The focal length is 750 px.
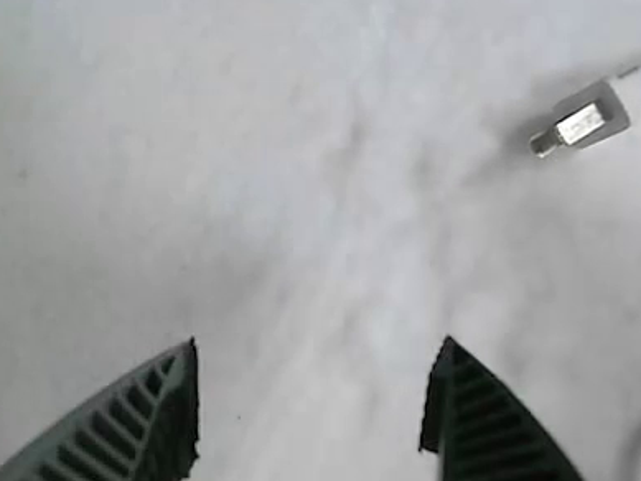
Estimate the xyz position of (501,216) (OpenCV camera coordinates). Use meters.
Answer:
(0.041, -0.006, 0.180)

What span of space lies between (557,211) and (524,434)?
0.087 metres

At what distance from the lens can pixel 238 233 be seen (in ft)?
0.570

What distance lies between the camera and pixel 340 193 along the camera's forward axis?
0.178 m

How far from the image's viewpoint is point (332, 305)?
0.561 ft

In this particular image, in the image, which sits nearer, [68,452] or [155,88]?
[68,452]

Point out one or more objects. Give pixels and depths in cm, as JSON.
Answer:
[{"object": "small white plug", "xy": [577, 126], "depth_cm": 17.1}, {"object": "white bench", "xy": [45, 79], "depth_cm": 18.0}]

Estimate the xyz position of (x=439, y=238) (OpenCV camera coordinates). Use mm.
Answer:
(27, -1, 177)

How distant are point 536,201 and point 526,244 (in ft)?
0.035

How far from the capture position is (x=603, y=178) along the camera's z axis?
7.24 inches

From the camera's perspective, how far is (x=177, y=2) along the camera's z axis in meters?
0.188

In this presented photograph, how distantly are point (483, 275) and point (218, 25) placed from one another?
0.089 meters

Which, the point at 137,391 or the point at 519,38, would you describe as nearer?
the point at 137,391

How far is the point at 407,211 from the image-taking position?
17.8 centimetres

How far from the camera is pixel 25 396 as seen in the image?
6.33 inches

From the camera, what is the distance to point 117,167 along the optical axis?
0.576 ft

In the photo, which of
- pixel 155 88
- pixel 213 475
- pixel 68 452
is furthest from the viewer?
pixel 155 88

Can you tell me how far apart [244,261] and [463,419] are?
7.6 centimetres
